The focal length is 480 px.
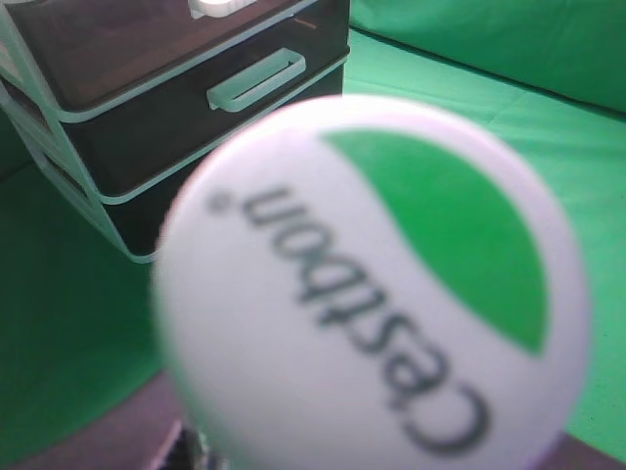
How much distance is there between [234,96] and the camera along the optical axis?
17.51 inches

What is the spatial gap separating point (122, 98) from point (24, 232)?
0.26 m

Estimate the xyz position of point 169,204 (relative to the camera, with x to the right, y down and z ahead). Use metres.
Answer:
(-0.146, -0.015, 0.491)

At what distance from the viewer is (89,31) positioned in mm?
343

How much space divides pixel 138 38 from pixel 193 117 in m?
0.09

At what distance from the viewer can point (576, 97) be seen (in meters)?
0.66

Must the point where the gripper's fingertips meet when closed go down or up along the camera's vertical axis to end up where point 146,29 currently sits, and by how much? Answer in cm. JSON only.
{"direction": "up", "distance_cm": 18.0}

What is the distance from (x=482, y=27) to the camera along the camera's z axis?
2.194 feet

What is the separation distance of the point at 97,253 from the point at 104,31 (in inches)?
10.23

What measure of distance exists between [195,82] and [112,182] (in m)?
0.11

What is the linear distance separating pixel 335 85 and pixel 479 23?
0.24 meters

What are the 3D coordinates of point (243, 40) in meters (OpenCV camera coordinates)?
(-0.064, -0.163, 0.441)

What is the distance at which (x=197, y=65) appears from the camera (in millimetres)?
418

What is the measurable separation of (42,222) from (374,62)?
524mm

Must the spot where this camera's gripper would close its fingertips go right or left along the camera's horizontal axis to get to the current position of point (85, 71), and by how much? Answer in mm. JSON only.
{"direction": "left", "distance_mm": 170}

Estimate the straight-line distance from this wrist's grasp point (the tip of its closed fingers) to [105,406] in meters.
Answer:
0.37

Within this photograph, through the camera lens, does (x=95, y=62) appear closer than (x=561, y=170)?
Yes

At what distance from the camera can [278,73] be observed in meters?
0.47

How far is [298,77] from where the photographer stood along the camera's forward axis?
1.738ft

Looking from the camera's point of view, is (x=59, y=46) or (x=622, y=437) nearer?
(x=59, y=46)

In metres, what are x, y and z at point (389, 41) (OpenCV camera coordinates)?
(0.128, -0.296, 0.807)

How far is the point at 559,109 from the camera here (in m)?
0.67

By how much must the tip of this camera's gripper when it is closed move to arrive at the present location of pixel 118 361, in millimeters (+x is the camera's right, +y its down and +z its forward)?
(-180, 95, 322)

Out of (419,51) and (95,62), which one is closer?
(95,62)

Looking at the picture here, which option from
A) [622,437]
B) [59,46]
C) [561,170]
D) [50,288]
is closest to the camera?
[59,46]

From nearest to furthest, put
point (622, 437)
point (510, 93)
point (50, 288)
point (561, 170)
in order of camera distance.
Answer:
point (622, 437) < point (50, 288) < point (561, 170) < point (510, 93)

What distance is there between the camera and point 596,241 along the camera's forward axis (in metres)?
0.52
